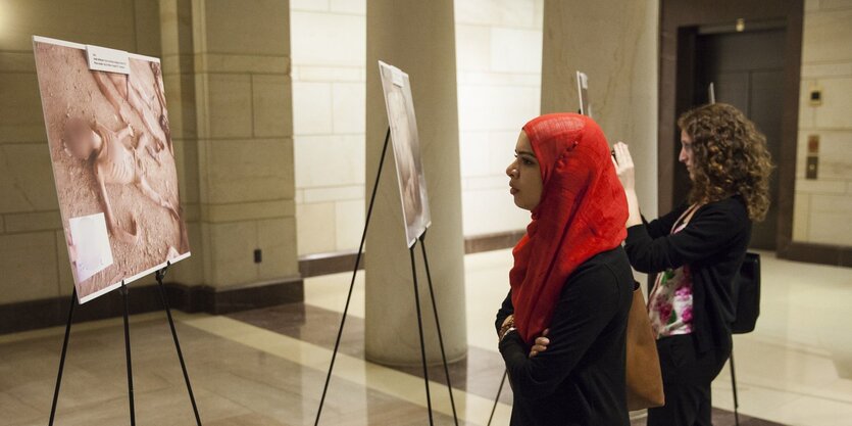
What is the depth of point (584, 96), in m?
4.527
